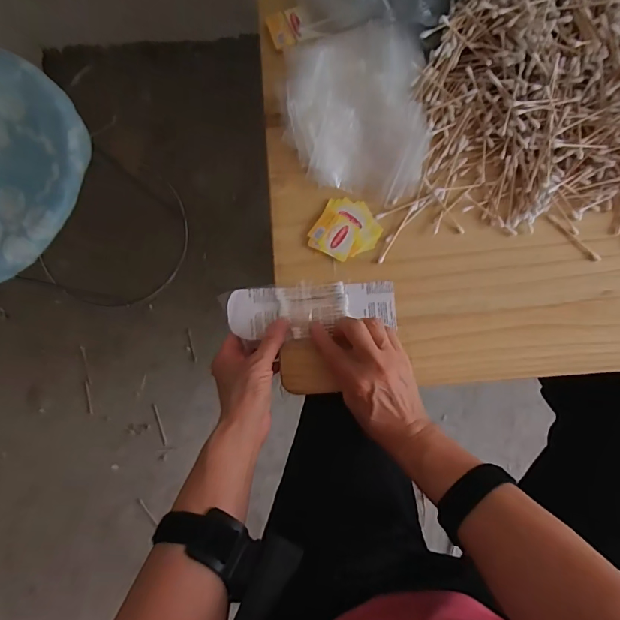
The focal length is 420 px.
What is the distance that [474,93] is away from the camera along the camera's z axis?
0.43 meters

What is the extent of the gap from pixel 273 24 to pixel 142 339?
2.252 feet

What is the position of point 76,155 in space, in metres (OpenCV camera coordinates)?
(-0.300, -0.199, 0.539)

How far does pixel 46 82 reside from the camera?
0.53m

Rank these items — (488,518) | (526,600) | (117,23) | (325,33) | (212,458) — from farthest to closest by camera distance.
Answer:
1. (117,23)
2. (325,33)
3. (212,458)
4. (488,518)
5. (526,600)

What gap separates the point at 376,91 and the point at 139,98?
0.73 m

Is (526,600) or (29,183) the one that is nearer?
(526,600)

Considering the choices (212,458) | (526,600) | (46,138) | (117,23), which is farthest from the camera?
(117,23)

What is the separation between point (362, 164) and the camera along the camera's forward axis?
433 millimetres

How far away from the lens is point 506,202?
1.441 ft

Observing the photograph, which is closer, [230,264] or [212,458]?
[212,458]

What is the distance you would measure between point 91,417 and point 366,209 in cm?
80.4

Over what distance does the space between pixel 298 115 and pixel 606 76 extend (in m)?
0.30

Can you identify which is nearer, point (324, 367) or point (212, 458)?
point (212, 458)

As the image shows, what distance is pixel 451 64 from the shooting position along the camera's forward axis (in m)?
0.43

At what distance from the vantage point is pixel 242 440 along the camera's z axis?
1.186ft

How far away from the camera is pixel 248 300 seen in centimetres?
44.0

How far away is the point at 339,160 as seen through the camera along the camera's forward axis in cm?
43.1

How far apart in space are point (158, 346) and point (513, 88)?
2.601 ft

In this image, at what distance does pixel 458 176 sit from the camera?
0.45 meters

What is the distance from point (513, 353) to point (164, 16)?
901 mm

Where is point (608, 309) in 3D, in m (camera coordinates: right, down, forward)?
(0.311, 0.000, 0.438)

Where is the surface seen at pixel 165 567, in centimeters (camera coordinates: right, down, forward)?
(-10.1, 17.9, 29.2)
